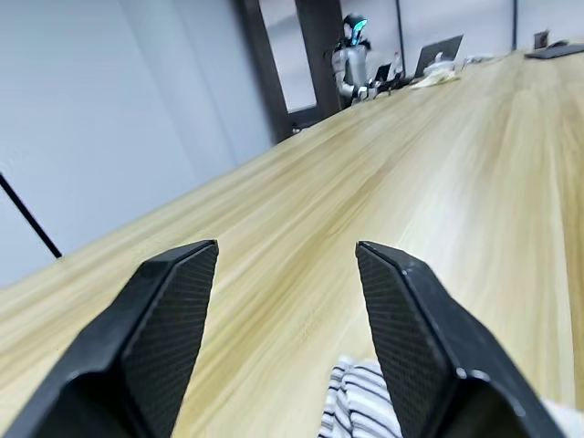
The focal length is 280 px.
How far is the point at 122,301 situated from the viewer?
0.199 feet

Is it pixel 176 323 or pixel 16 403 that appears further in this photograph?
pixel 16 403

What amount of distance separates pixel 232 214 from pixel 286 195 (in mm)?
142

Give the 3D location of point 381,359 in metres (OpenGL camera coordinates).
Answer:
(0.025, -0.036, -0.080)

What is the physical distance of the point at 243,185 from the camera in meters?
0.868

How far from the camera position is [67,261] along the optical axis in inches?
27.31

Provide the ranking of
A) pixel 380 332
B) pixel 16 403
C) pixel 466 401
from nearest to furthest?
pixel 466 401, pixel 380 332, pixel 16 403

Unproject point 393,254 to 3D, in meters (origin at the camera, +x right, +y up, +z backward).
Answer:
(0.029, -0.006, -0.079)

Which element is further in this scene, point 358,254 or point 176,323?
point 358,254

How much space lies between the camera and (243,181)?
0.913 meters

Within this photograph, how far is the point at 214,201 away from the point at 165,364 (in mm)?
772

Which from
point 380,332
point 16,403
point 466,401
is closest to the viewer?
point 466,401

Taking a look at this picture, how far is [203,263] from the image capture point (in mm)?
90

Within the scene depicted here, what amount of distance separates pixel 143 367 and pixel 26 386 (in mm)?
442

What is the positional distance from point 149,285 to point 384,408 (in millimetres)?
214

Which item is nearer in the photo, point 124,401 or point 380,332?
point 124,401

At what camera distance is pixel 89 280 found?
556 mm

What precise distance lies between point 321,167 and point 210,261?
29.58 inches

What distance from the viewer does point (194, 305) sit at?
8.1 centimetres

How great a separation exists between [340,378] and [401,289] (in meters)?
0.211

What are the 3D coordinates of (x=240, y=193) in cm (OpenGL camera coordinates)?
(-15.5, 11.6, -79.6)

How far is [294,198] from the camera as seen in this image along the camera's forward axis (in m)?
0.649

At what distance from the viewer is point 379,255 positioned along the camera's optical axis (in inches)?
3.23
